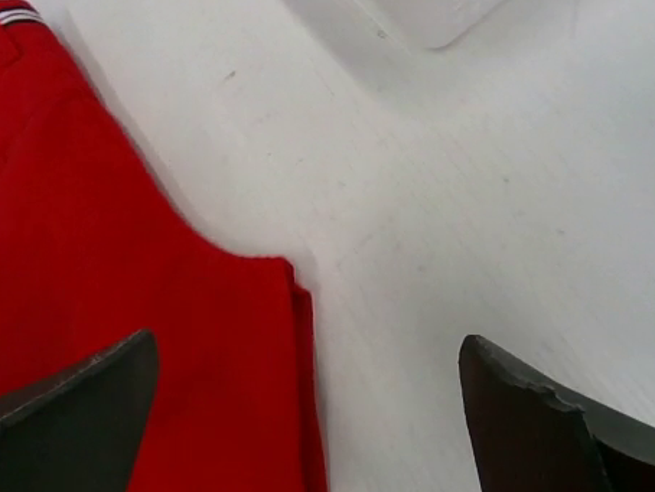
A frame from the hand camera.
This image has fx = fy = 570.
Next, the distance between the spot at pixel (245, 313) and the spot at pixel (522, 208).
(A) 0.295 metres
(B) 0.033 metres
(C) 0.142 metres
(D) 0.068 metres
C
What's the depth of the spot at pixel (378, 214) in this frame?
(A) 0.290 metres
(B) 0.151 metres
A
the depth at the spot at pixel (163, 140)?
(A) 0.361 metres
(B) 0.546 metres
A
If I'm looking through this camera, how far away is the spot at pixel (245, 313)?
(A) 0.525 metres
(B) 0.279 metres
B
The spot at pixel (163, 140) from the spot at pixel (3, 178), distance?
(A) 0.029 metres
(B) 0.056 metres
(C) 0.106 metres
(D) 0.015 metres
C
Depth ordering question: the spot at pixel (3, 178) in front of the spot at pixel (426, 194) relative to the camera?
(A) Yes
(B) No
B
